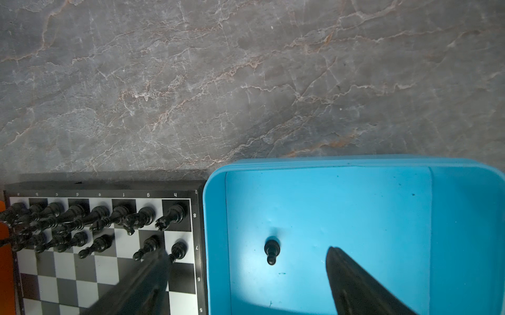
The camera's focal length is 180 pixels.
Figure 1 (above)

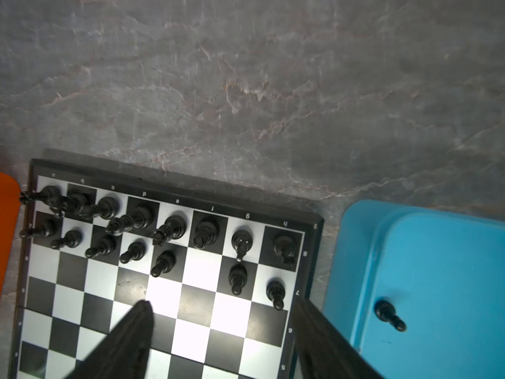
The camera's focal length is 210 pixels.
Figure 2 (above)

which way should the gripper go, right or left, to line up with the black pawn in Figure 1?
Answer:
Left.
